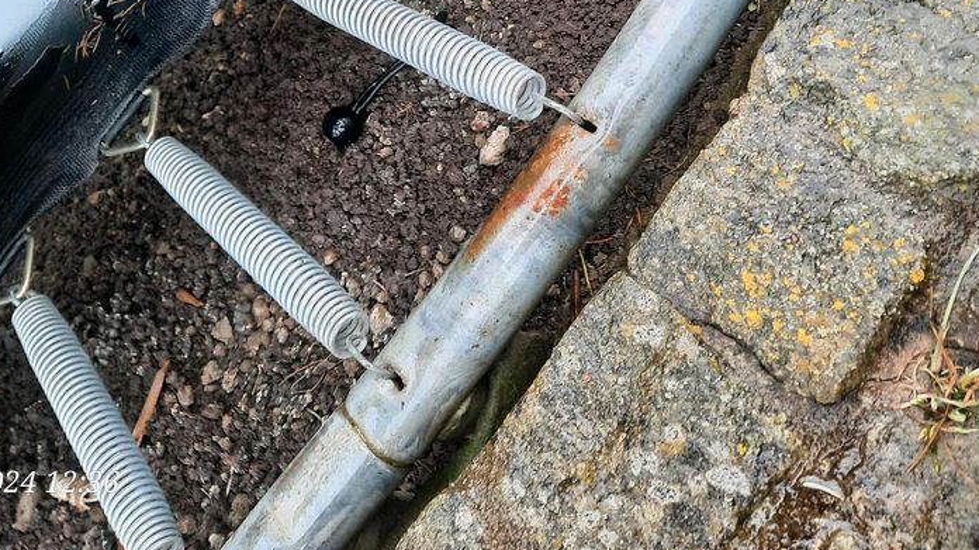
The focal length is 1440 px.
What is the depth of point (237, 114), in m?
1.05
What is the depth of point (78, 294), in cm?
104.3
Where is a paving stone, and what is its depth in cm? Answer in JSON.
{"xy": [785, 252], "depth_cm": 76.1}
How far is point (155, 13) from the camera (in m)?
0.99
